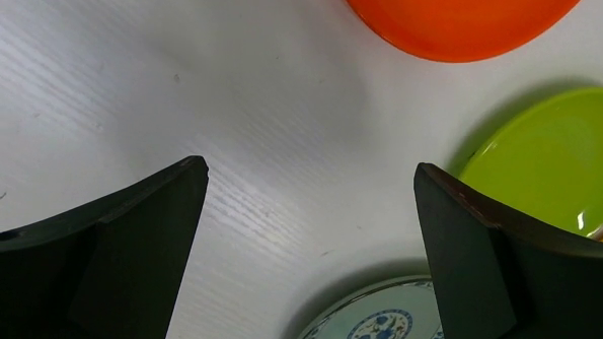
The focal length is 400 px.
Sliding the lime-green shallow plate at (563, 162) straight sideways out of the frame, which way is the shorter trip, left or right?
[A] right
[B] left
A
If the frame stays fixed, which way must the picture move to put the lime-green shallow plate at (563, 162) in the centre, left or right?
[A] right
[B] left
B
